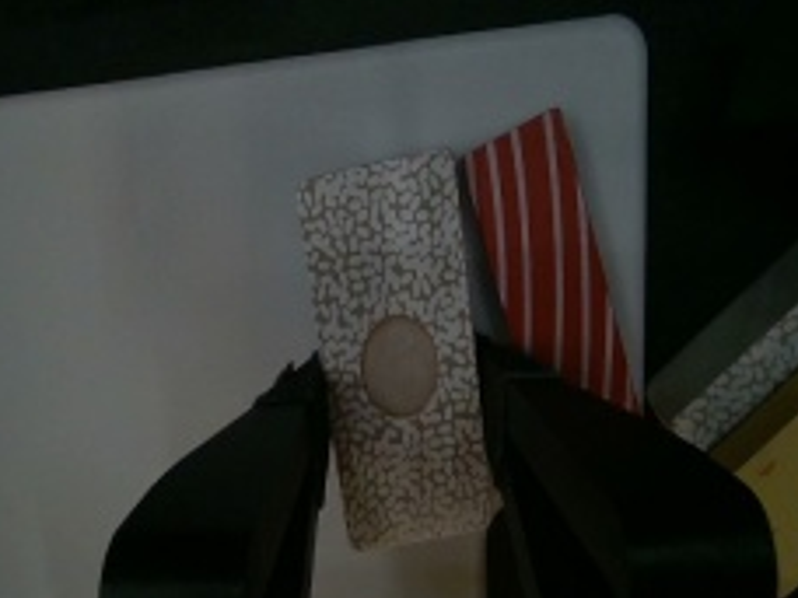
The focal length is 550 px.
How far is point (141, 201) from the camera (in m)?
0.161
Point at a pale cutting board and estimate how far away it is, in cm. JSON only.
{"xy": [138, 246], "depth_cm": 16.3}
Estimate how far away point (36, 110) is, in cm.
16.2
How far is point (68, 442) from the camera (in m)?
0.177
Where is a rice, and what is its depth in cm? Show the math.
Position in the image: (393, 386)
Opposite edges: (325, 360), (471, 342)
Apparent size = sqrt((471 - 325)**2 + (360 - 342)**2) = 147 px
True size ~ 3.4 cm
Depth = focal length * true size / apparent size = 550 * 3.4 / 147 = 12.7 cm
